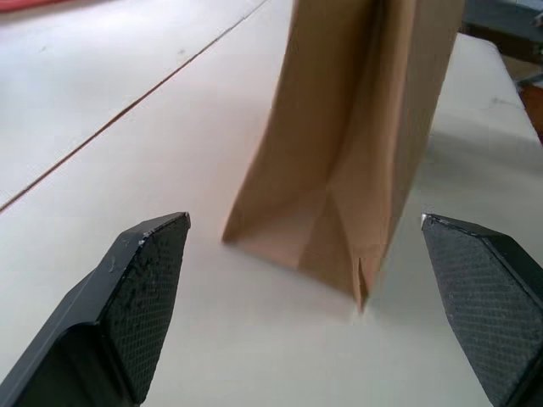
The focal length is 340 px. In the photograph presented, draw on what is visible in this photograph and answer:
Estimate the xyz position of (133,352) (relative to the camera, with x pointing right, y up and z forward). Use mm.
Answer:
(-27, -29, 65)

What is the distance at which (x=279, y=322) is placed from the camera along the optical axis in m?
0.173

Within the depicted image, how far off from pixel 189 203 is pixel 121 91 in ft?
0.486

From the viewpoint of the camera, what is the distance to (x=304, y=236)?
212 millimetres

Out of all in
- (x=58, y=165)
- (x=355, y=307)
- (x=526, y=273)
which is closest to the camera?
(x=526, y=273)

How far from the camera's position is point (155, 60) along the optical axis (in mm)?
342

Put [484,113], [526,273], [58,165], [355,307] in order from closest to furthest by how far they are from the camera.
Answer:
[526,273] < [355,307] < [58,165] < [484,113]

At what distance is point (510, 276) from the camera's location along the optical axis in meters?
0.064

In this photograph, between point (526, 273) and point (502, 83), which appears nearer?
point (526, 273)

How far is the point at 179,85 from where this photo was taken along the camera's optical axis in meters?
0.317

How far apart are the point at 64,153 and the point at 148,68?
0.138m

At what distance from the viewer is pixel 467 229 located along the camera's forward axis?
8.0 centimetres

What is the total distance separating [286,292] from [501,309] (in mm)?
129

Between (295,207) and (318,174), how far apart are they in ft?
0.087

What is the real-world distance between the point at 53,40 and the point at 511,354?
1.409 ft

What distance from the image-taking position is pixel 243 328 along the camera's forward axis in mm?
167

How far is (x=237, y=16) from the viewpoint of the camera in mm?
464

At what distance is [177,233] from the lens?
93mm

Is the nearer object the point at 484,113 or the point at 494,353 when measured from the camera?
the point at 494,353

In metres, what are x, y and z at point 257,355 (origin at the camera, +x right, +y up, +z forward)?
(-0.006, -0.072, 0.159)

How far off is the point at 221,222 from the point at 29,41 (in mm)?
295

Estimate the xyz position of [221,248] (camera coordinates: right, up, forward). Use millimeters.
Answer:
(-30, -25, 200)

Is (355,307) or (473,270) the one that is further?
(355,307)
